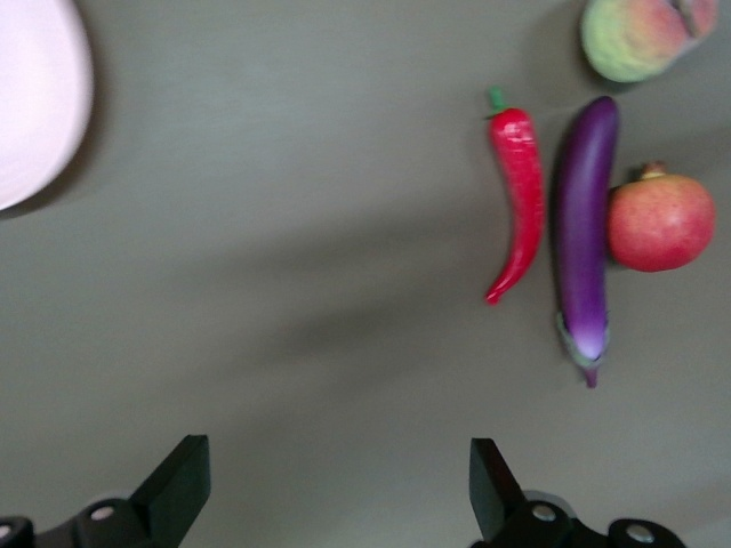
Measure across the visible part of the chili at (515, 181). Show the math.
Physical size ≈ 14.4 cm
Edge pixels: (514, 285), (516, 108)
Size in pixels = √((516 - 514)² + (285 - 108)²) = 177 px
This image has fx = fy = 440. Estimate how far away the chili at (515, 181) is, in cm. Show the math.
Distance = focal length · physical size / size in pixels = 440 · 14.4 / 177 = 35.8 cm
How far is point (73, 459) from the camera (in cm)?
36.0
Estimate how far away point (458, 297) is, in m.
0.385
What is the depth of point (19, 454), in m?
0.352
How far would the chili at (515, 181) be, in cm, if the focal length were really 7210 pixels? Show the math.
Distance = focal length · physical size / size in pixels = 7210 · 14.4 / 177 = 586.6 cm
